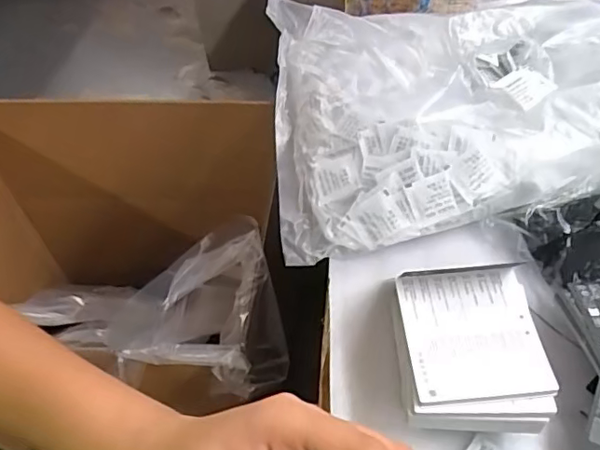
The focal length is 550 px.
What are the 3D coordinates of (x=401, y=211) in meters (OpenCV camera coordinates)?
(0.091, -0.011, 0.484)

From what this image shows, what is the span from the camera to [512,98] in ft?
1.79

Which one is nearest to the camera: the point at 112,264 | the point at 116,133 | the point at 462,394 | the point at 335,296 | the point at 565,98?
the point at 462,394

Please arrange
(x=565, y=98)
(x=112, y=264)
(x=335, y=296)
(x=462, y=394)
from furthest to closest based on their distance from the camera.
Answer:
(x=112, y=264) > (x=565, y=98) > (x=335, y=296) > (x=462, y=394)

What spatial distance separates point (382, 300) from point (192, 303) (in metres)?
0.39

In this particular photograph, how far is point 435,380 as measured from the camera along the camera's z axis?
0.35 meters

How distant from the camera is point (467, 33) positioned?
0.61 meters

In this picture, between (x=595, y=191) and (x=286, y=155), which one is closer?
(x=595, y=191)

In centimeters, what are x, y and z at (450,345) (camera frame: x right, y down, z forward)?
(10.5, 8.3, 37.2)

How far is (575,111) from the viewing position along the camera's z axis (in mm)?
535

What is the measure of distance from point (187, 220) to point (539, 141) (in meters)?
0.81

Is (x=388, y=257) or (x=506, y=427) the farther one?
(x=388, y=257)

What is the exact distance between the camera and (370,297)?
467 mm

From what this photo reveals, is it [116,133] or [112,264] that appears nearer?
[116,133]

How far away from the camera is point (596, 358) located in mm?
382

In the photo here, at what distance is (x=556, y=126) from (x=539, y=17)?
0.24m

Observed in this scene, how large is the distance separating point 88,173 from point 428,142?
2.742ft

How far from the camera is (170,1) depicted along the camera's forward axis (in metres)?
2.60

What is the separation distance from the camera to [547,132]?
485mm

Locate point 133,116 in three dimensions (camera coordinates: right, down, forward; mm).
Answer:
(-303, -198, 1029)

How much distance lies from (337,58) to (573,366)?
1.257 feet

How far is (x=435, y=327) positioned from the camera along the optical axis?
38.4 centimetres

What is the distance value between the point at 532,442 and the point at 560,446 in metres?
0.02
